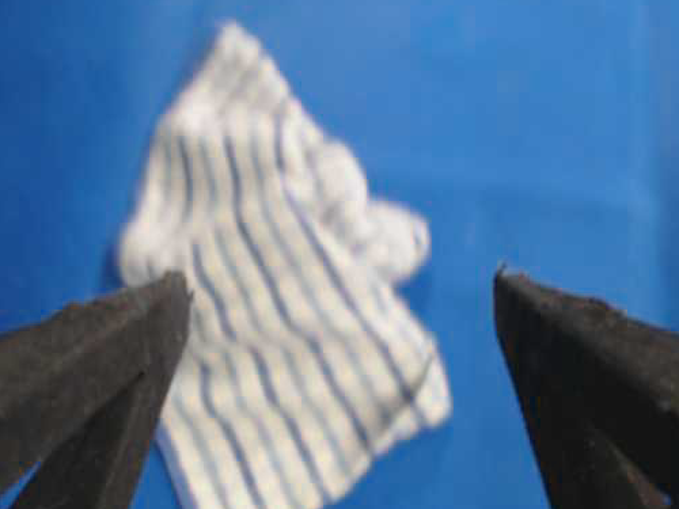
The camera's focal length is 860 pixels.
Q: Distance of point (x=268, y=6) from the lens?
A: 0.536 m
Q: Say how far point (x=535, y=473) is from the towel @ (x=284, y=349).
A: 0.126 m
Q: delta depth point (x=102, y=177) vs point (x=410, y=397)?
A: 0.070 m
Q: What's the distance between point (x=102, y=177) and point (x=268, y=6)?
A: 0.156 m
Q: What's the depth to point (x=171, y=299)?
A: 0.152 m
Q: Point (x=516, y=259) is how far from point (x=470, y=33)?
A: 0.160 m
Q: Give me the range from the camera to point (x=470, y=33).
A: 0.522 m
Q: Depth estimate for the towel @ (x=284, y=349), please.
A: 0.398 m
